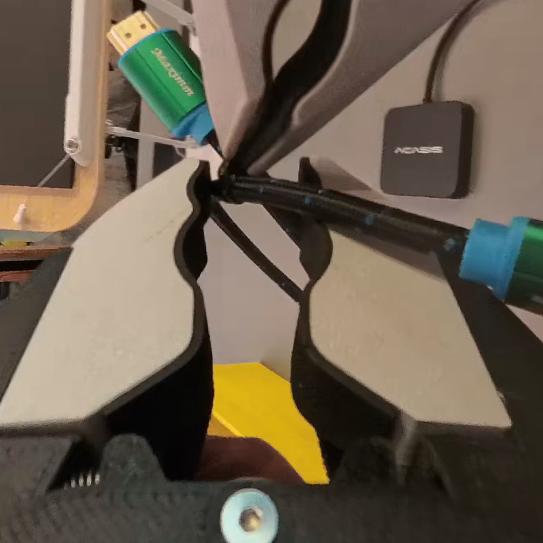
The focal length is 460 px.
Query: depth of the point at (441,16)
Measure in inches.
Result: 3.2in.
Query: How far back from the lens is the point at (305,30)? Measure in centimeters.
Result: Somewhere near 39.0cm.
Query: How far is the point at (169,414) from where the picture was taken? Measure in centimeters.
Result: Approximately 7.4cm.
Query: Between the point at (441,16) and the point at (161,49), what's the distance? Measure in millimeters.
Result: I'd say 69mm.
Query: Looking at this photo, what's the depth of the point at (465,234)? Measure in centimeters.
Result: 8.1cm or so.
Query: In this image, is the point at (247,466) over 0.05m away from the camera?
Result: yes
